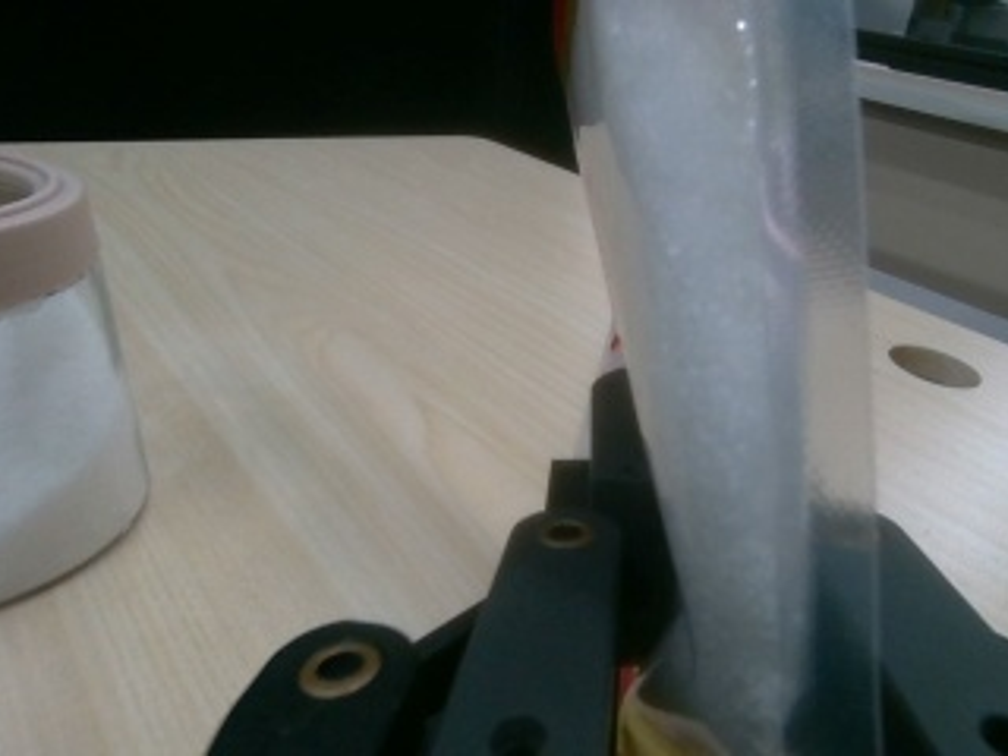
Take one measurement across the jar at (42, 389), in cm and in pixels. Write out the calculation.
Physical size ~ 10.4 cm
Edges: (42, 165), (42, 584)
Size in the image = 584 - 165 = 419 px
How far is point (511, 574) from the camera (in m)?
0.07
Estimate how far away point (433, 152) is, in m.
0.63
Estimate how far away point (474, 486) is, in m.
0.23
